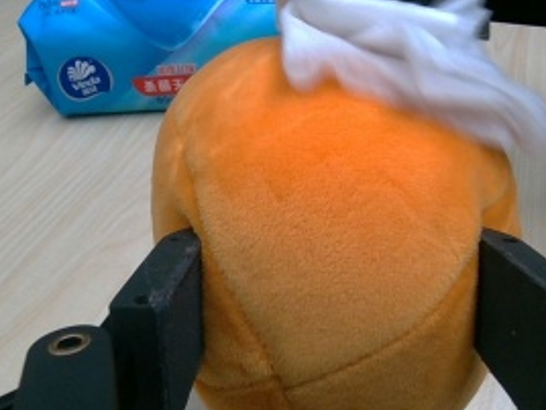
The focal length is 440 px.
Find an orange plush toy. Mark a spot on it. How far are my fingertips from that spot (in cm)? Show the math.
Where the fingertips would meet: at (335, 256), depth ≈ 11.4 cm
Orange plush toy: at (337, 190), depth ≈ 8.0 cm
Forward = object depth − fingertip depth = 8.0 − 11.4 = -3.4 cm
Right of the fingertips ≈ -0.2 cm
Down from the fingertips ≈ -1.4 cm
Total distance = √(forward² + right² + down²) = √((-3.4)² + (-0.2)² + (-1.4)²) = 3.7 cm
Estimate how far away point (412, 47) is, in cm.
10.8
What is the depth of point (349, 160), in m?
0.082
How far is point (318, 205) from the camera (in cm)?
8.0
